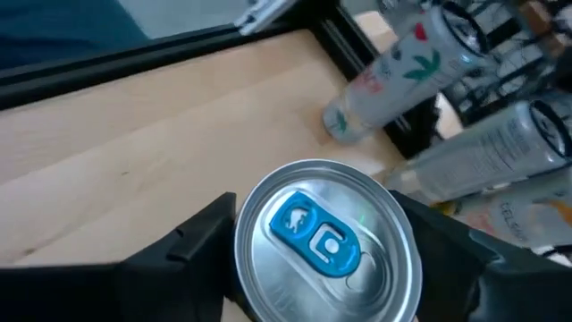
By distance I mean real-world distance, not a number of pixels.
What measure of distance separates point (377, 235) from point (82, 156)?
0.20m

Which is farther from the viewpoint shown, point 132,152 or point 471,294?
point 132,152

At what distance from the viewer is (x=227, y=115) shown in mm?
256

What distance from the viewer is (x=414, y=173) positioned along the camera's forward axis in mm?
281

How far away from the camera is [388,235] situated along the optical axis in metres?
0.09

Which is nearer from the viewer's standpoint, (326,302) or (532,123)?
(326,302)

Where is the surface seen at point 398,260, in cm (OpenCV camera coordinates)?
(3.3, 2.8, 8.2)

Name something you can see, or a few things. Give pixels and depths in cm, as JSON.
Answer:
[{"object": "blue-tabbed can", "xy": [325, 241], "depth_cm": 8.3}]

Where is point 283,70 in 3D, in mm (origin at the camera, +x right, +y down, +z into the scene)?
(3, -97, 306)

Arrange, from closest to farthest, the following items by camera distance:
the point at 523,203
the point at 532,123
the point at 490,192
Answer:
the point at 532,123, the point at 523,203, the point at 490,192

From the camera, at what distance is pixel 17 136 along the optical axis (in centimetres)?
18.3

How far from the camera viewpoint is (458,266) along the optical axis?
6.4 centimetres

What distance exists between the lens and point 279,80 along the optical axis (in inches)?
11.72

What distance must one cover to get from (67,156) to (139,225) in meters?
0.07

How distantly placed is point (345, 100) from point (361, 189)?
0.20 metres

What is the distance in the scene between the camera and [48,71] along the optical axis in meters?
0.20

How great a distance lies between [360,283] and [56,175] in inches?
7.79

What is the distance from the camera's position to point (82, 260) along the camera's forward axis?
0.17m
